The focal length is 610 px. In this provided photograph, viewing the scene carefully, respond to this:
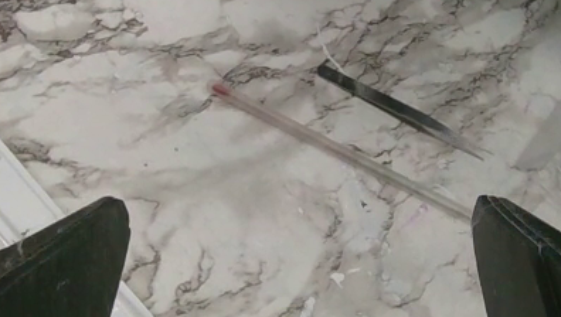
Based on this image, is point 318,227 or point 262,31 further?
point 262,31

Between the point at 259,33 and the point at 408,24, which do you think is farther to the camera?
the point at 408,24

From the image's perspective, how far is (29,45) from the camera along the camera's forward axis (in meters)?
0.344

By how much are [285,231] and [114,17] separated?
157 millimetres

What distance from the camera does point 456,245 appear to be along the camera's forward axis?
1.218ft

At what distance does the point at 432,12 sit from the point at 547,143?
0.120 m

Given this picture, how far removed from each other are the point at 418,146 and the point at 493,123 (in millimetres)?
60

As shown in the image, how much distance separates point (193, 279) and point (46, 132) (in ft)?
0.361

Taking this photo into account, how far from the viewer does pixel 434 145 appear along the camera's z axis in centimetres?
38.6

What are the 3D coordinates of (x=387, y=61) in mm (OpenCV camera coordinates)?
(70, -63, 394)

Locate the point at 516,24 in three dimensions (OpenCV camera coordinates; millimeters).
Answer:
(171, -97, 427)

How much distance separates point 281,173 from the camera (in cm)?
35.8

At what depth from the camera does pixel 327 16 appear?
39.2 centimetres

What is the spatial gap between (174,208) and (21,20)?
0.134 metres

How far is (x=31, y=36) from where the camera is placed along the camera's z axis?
34.5 centimetres

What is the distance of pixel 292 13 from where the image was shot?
387 mm

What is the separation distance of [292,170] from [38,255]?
258 millimetres

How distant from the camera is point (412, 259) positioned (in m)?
0.363

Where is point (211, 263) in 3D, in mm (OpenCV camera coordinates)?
(-36, 56, 336)

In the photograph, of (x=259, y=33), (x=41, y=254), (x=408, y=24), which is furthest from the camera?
(x=408, y=24)

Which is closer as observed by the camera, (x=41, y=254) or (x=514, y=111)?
(x=41, y=254)

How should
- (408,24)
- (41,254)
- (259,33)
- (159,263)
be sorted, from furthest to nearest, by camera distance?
(408,24) → (259,33) → (159,263) → (41,254)

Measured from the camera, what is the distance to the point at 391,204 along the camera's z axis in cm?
36.8
